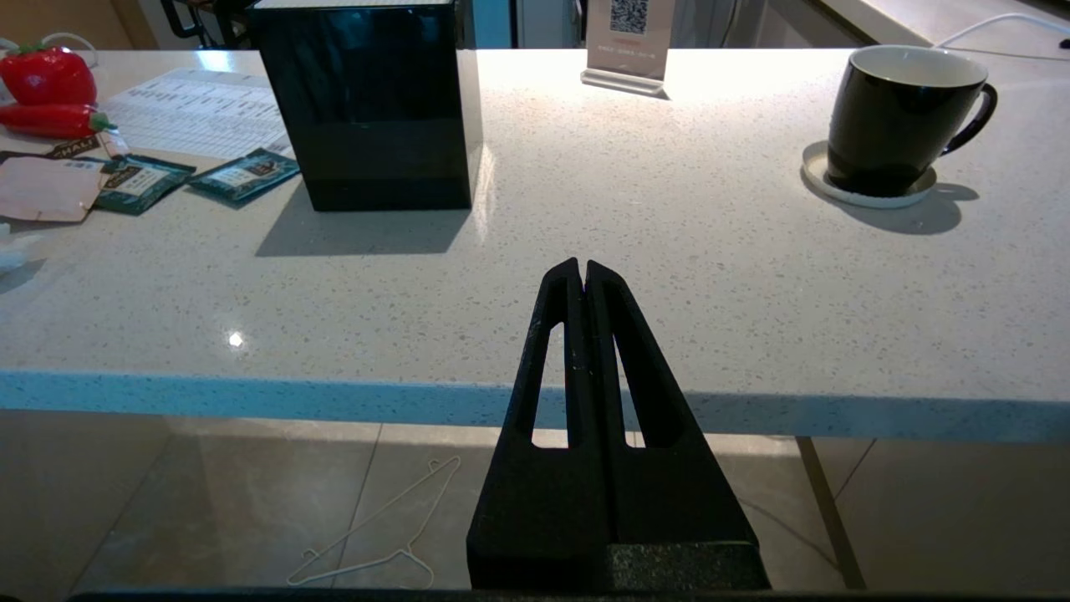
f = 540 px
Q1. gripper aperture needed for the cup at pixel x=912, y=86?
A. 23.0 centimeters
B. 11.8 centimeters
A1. B

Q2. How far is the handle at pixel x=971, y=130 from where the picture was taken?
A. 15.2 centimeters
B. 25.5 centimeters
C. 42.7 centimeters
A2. C

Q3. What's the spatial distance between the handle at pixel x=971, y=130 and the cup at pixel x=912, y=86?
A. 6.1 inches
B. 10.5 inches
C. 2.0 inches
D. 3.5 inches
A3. D

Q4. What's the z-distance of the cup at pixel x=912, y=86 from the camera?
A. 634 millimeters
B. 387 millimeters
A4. B

